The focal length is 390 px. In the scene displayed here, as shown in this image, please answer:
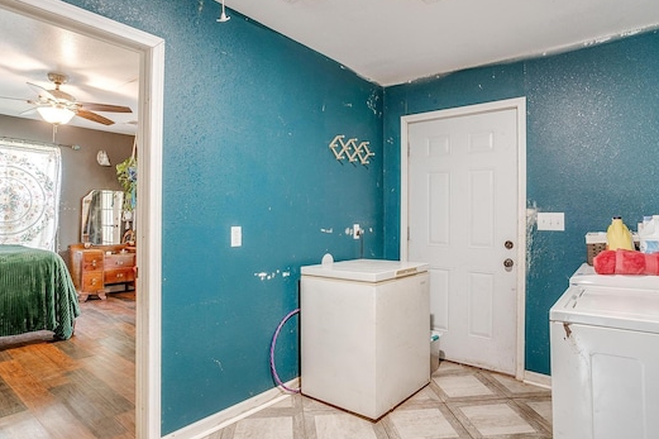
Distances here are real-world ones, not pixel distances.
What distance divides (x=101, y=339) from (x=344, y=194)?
267cm

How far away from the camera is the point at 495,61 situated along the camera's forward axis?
287 centimetres

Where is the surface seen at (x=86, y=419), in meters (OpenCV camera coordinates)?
(-1.38, 1.13, 2.28)

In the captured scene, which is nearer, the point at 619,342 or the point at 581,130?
the point at 619,342

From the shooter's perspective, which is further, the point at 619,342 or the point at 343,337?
the point at 343,337

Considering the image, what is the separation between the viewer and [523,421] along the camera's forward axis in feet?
7.18

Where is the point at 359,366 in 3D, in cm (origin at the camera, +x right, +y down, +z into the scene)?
(17, 83, 225)

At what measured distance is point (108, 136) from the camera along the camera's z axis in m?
5.97

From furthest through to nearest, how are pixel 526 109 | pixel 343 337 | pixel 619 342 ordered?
1. pixel 526 109
2. pixel 343 337
3. pixel 619 342

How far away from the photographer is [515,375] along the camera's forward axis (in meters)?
2.79

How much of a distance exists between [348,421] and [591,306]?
1451 mm

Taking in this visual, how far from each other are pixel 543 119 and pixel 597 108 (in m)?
0.32

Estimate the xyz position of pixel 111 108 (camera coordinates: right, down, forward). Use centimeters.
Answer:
(-209, -107, 380)

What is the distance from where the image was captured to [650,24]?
7.50ft

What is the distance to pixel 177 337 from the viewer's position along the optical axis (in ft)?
6.56

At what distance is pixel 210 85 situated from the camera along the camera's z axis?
213 centimetres

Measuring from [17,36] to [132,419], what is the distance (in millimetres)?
2768

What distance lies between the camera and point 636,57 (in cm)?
236

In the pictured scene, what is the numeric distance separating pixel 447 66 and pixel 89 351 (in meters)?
3.78

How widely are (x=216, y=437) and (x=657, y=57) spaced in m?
3.31

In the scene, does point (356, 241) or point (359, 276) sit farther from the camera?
point (356, 241)

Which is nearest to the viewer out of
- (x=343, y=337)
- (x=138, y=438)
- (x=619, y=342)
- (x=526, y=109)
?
(x=619, y=342)

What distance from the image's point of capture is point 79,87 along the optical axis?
159 inches
